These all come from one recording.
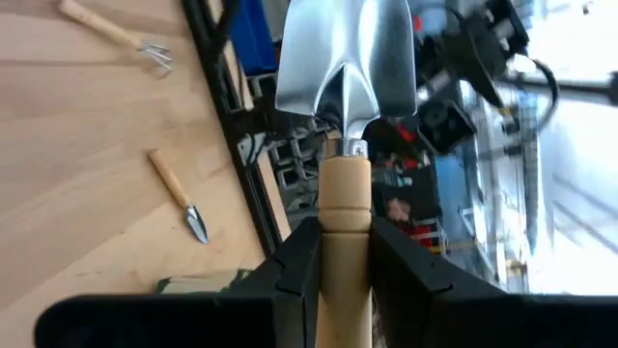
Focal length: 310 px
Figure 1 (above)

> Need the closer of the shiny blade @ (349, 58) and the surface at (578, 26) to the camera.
The shiny blade @ (349, 58) is closest.
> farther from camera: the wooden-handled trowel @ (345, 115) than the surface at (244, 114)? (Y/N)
N
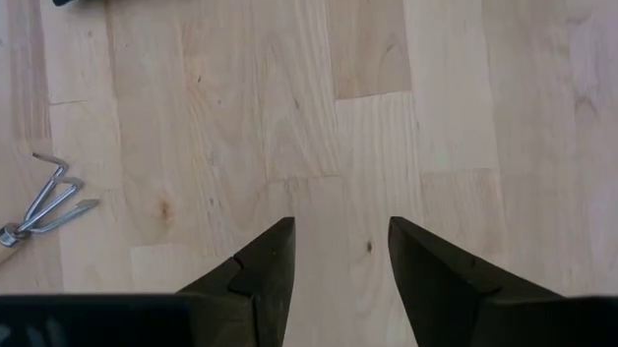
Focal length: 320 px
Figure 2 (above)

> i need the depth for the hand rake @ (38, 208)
Around 20.6 cm.
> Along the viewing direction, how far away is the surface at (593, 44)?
The camera is 18.9 cm from the surface at (593, 44).
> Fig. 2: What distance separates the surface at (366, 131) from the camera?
Roughly 19.6 cm from the viewpoint.
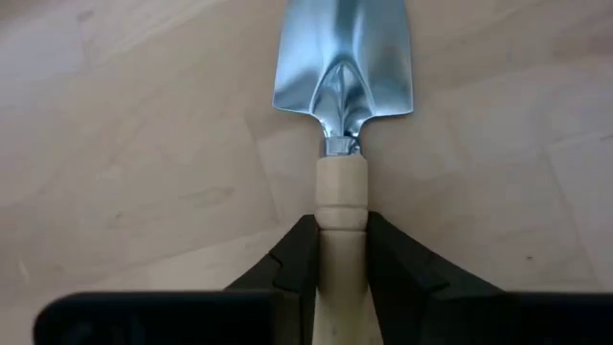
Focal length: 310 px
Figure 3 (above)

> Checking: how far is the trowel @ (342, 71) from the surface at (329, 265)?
That's roughly 6.2 cm.
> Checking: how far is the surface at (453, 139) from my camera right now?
About 10.1 cm.
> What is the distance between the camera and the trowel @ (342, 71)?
About 10.3 cm from the camera.
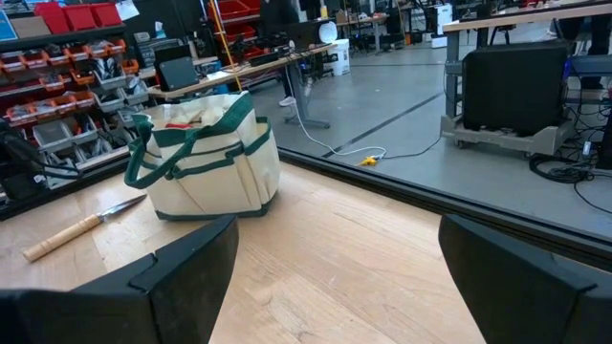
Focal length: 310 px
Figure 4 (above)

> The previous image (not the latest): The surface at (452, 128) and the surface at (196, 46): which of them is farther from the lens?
the surface at (196, 46)
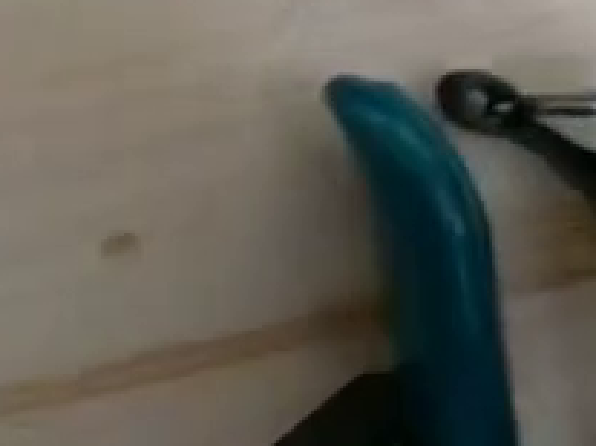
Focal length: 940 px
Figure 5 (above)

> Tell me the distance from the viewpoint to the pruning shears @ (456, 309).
8.3 cm, roughly.
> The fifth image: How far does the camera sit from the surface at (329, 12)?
8.9 cm or so.
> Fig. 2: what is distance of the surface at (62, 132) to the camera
The depth is 21.0 cm.
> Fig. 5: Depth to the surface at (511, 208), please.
Roughly 9.5 cm.
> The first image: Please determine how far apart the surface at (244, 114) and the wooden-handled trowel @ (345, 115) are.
Just about 55.2 cm.
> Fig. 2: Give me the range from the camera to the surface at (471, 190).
The depth is 19.0 cm.
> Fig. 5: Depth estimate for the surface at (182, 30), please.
Close to 8.6 cm.
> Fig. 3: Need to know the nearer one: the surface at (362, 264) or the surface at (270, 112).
That's the surface at (362, 264).
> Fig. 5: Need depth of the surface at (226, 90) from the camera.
The camera is 8.8 cm from the surface at (226, 90).
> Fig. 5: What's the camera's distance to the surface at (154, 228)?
Close to 8.8 cm.
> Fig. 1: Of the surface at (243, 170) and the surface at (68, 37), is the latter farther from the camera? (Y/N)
N
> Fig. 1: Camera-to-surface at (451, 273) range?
Approximately 6.5 cm.
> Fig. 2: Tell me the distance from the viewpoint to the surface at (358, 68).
About 19.7 cm.
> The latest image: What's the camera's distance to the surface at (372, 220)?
Maybe 9.4 cm.
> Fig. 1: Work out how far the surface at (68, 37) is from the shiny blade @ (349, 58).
The distance is about 39.0 cm.
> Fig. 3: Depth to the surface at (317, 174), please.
Its depth is about 10.2 cm.
